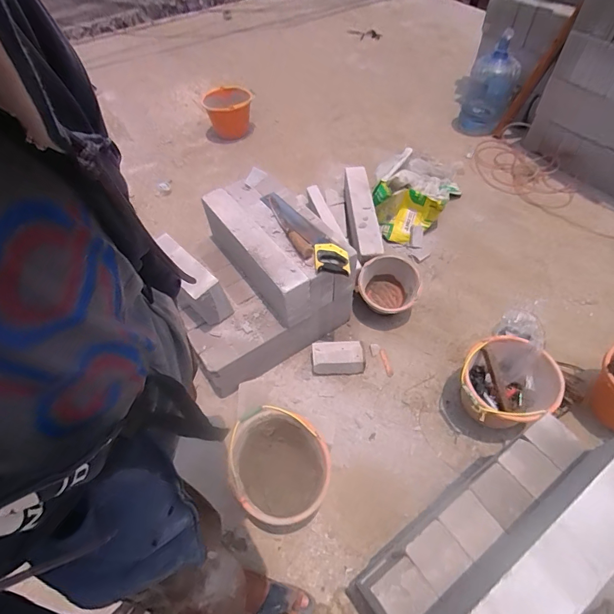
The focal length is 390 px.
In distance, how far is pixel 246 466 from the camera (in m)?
1.231

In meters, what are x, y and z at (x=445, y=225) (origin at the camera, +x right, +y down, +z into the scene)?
(0.699, -0.413, 1.962)

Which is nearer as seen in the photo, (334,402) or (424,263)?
(334,402)

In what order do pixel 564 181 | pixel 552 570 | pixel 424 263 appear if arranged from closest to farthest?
pixel 552 570, pixel 424 263, pixel 564 181

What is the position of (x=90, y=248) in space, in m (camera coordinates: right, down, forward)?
(-0.161, -0.044, 0.289)

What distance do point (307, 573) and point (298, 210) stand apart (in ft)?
3.851

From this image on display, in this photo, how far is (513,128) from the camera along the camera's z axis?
2.368 metres

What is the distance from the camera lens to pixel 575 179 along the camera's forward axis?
6.848ft

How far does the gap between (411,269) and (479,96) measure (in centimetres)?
149.6

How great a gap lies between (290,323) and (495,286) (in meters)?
0.971

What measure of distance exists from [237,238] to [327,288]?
0.358m

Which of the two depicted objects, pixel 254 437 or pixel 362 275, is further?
pixel 362 275

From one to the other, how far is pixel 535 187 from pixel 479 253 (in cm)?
64.9

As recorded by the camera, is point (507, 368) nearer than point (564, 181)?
Yes

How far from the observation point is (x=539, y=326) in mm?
1455

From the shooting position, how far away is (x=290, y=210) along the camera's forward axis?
1439mm

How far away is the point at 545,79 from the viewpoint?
7.016ft

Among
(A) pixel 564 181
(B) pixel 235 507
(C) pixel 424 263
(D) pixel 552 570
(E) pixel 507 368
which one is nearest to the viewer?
(D) pixel 552 570

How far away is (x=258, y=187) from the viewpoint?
154.3 cm

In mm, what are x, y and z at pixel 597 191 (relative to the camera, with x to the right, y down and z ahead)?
(1514, -600, 2028)

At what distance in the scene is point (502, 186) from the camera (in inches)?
85.99

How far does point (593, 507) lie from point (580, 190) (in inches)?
76.82

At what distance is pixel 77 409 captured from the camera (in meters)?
0.346
